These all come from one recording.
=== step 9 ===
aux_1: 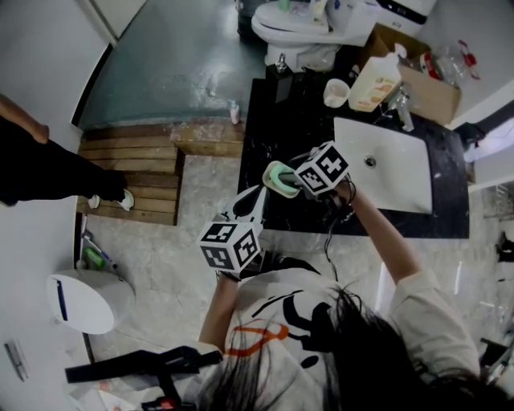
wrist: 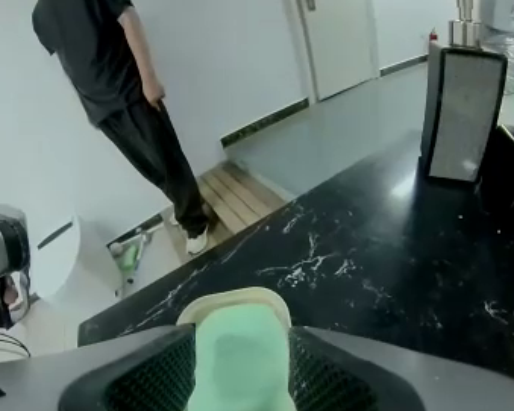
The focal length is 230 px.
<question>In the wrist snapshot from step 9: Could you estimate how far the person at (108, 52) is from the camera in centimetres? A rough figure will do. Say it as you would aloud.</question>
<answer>sixty-seven centimetres</answer>
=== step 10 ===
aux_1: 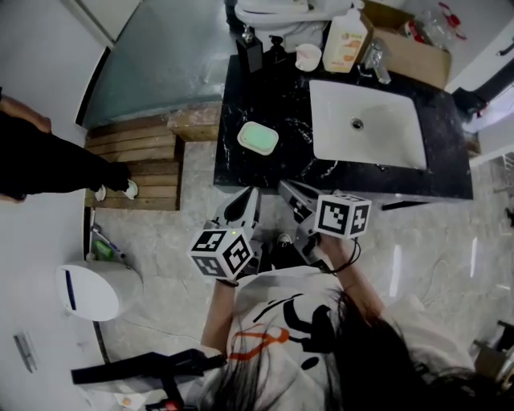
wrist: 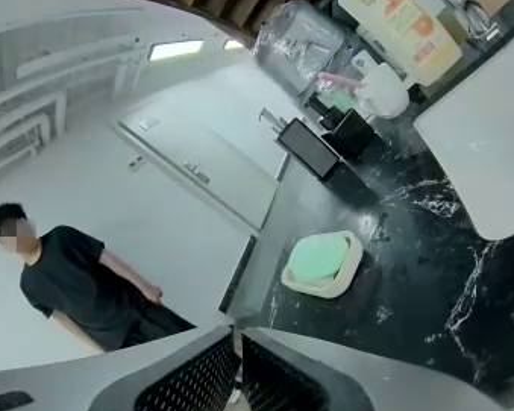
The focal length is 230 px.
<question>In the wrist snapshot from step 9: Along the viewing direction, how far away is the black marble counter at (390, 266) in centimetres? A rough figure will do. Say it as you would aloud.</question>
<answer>sixteen centimetres</answer>
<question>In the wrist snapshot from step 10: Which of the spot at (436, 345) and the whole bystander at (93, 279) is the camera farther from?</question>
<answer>the whole bystander at (93, 279)</answer>
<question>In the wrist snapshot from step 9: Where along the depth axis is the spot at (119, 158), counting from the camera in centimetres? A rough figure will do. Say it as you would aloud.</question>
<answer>one hundred thirty-four centimetres</answer>
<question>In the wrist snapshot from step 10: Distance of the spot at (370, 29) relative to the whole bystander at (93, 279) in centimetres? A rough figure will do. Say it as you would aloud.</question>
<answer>one hundred twenty-seven centimetres</answer>
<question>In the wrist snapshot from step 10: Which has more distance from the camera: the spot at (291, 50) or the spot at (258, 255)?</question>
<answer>the spot at (258, 255)</answer>
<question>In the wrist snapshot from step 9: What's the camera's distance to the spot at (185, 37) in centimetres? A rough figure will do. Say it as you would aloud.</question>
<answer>one hundred twenty-eight centimetres</answer>
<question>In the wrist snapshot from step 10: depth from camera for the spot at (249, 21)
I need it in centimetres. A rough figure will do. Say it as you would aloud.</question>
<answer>one hundred ninety-one centimetres</answer>
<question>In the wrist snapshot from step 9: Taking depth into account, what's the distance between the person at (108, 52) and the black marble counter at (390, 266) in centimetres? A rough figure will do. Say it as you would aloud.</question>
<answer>one hundred four centimetres</answer>
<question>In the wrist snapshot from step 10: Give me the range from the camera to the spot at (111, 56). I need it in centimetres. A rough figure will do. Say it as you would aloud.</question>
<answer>one hundred sixty-nine centimetres</answer>
